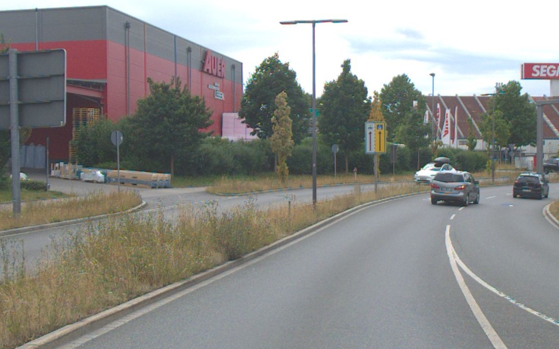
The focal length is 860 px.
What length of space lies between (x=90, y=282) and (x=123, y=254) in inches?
71.8

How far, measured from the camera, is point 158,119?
55023mm

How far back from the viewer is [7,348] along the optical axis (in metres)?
7.86

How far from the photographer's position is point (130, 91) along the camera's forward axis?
65278 mm

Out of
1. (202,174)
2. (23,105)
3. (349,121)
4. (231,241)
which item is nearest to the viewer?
(231,241)

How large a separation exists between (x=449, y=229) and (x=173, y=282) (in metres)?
17.1

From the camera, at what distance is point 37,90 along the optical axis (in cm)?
2718

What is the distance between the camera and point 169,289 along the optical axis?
39.5ft

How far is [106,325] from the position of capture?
9296mm

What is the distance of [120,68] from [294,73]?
13561mm

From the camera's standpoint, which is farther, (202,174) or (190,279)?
(202,174)

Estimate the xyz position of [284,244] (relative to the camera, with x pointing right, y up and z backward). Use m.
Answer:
(0.11, -1.55, -19.94)

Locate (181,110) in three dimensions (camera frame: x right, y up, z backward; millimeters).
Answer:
(-6176, 3812, -54054)

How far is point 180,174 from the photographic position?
191 ft

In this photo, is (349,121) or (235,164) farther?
(349,121)

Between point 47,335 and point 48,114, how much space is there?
1961 centimetres

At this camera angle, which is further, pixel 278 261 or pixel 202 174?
pixel 202 174

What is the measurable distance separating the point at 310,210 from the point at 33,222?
11.2 meters

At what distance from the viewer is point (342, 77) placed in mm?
77607

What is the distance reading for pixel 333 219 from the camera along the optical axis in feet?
92.0

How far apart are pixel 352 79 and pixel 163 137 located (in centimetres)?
2710

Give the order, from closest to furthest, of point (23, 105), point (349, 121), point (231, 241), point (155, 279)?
1. point (155, 279)
2. point (231, 241)
3. point (23, 105)
4. point (349, 121)

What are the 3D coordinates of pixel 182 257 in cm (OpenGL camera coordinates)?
(-157, -129, -1397)
